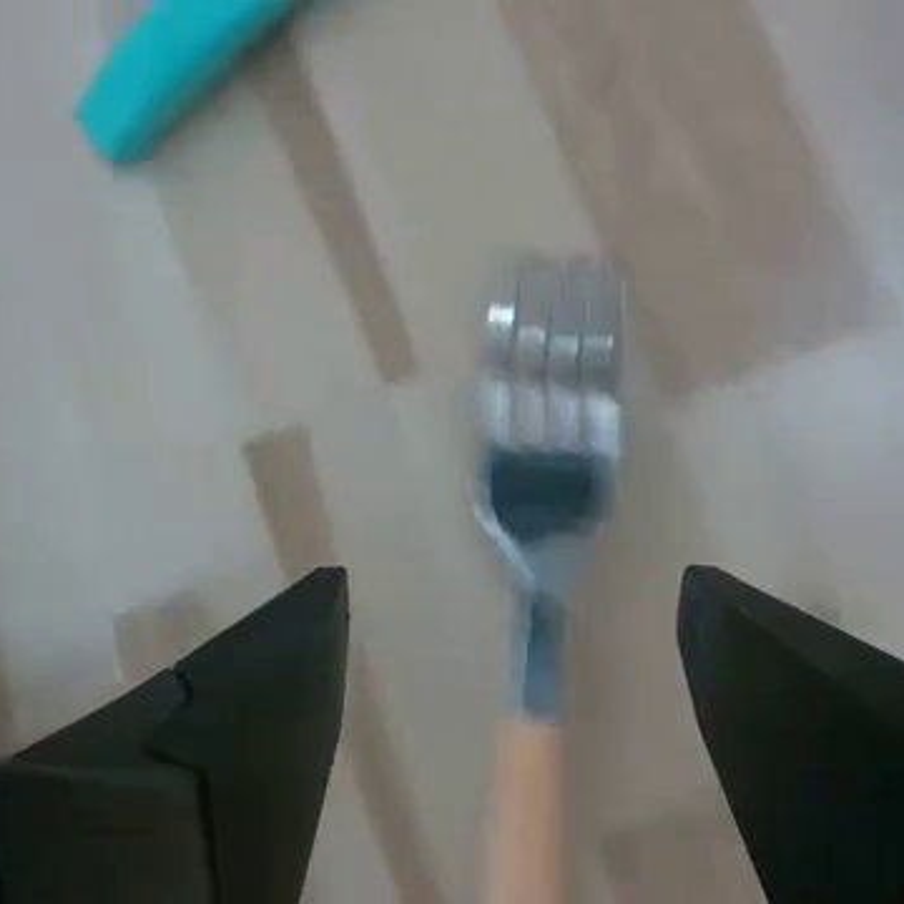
If the robot shifts sideways to the camera's left, does it go toward or away from the teal handle at (164, 59)? toward
If someone said the camera shows the teal handle at (164, 59) on the gripper's left, would you disagree or agree? agree
